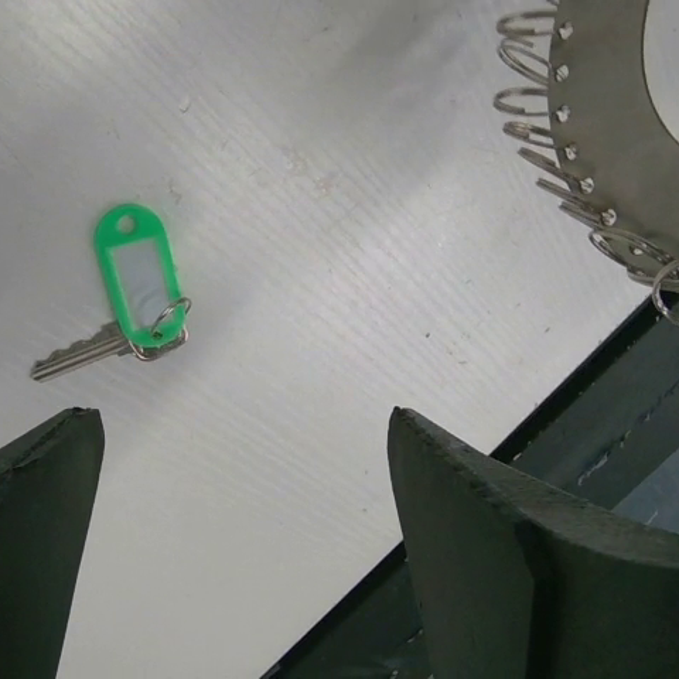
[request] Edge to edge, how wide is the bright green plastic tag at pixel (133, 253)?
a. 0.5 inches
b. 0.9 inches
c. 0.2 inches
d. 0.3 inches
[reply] b
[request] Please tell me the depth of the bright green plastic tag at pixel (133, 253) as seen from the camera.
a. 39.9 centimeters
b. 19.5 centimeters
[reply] b
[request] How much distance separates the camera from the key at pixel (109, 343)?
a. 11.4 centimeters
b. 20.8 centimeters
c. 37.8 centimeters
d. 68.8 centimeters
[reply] b
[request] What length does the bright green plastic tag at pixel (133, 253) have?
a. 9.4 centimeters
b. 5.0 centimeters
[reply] b
